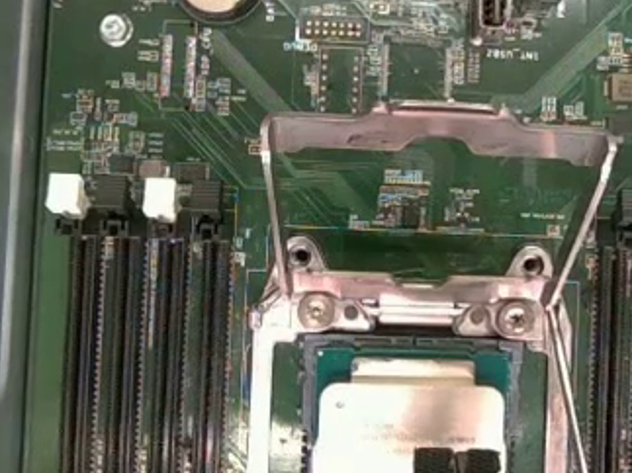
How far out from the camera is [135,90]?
190 millimetres

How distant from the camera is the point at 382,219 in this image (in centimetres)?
18.7

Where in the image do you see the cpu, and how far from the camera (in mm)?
[388,421], 179 mm

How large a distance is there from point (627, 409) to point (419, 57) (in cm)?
9.9

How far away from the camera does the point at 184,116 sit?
0.621ft

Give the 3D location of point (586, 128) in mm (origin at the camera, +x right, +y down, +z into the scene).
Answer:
(65, -26, 179)

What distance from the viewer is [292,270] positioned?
0.609ft

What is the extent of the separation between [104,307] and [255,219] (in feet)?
0.13

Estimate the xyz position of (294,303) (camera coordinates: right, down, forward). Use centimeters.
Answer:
(-0.5, 1.6, 18.5)

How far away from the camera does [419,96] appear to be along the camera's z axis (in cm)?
18.5

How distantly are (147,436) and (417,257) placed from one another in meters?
0.08

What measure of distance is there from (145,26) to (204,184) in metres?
0.04

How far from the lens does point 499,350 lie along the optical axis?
18.0 cm

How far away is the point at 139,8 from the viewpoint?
0.19 metres

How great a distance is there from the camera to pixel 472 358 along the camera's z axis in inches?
7.10
